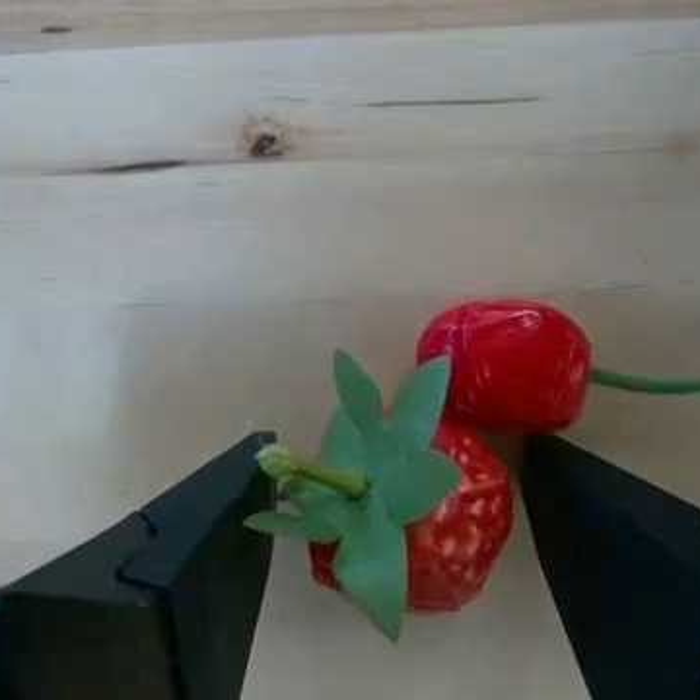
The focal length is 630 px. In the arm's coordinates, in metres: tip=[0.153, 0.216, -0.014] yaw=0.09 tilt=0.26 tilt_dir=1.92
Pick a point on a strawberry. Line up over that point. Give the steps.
Strawberry: at (415, 529)
Spot straight below the gripper: (415, 466)
Gap right in the picture ~ 0.000 m
Gap up in the picture ~ -0.004 m
Picture right, in the arm's axes = (cos(yaw), sin(yaw)) = (cos(0.09), sin(0.09)) = (0.996, 0.090)
Picture up, in the arm's axes = (-sin(yaw), cos(yaw)) = (-0.090, 0.996)
Move = gap right * picture right + gap up * picture up = 0.000 * (0.996, 0.090) + (-0.004) * (-0.090, 0.996) = (0.000, -0.004) m
New position = tip + move = (0.153, 0.216) + (0.000, -0.004) = (0.153, 0.212) m
Length of the move = sqrt(0.000**2 + (-0.004)**2) = 0.004 m
Lined up already (within 0.02 m)? 0.004 < 0.02, so yes
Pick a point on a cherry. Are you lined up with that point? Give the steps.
Cherry: at (510, 364)
Spot straight below the gripper: (415, 466)
Gap right in the picture ~ 0.013 m
Gap up in the picture ~ 0.019 m
Picture right, in the arm's axes = (cos(yaw), sin(yaw)) = (cos(0.09), sin(0.09)) = (0.996, 0.090)
Picture up, in the arm's axes = (-sin(yaw), cos(yaw)) = (-0.090, 0.996)
Move = gap right * picture right + gap up * picture up = 0.013 * (0.996, 0.090) + 0.019 * (-0.090, 0.996) = (0.011, 0.020) m
New position = tip + move = (0.153, 0.216) + (0.011, 0.020) = (0.164, 0.236) m
Length of the move = sqrt(0.011**2 + 0.020**2) = 0.023 m
Lined up (within 0.02 m)? 0.023 >= 0.02, so no
